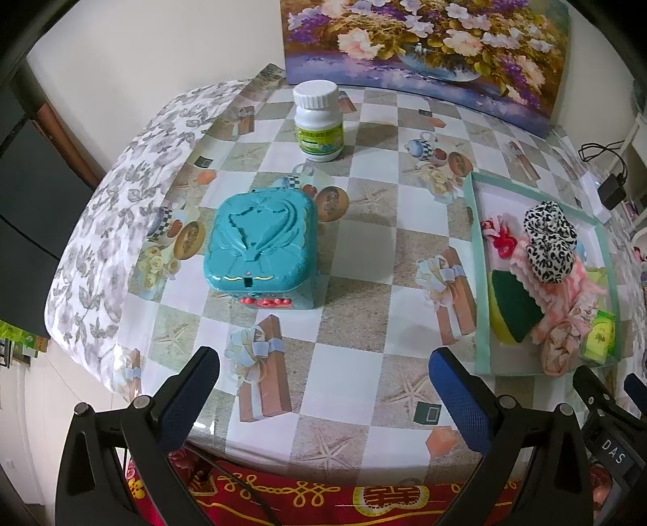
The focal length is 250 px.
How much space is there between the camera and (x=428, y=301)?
226mm

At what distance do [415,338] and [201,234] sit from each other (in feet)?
0.863

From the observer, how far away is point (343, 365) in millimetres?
210

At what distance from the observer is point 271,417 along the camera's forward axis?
0.193m

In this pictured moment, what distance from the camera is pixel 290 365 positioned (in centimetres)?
21.3

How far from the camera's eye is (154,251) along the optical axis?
262mm

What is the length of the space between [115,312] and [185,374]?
11.22 inches

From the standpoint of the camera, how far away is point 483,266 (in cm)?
20.5

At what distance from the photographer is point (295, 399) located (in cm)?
19.9

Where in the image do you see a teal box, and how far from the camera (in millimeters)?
(261,251), 159 millimeters

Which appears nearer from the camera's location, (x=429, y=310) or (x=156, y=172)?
(x=429, y=310)

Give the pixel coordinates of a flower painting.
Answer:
[425, 53]

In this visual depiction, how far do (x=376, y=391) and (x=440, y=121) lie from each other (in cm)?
41.9

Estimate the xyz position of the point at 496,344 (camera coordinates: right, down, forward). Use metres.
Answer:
(0.174, 0.066, 0.197)

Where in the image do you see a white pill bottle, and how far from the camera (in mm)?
(318,121), 243 mm

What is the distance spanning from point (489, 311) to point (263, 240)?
20.6cm

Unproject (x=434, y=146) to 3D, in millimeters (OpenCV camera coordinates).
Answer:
(166, -196, 306)

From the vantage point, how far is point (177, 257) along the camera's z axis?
0.861 feet

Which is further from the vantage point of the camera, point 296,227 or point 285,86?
point 285,86

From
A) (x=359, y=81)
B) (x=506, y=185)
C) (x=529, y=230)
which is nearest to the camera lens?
(x=529, y=230)
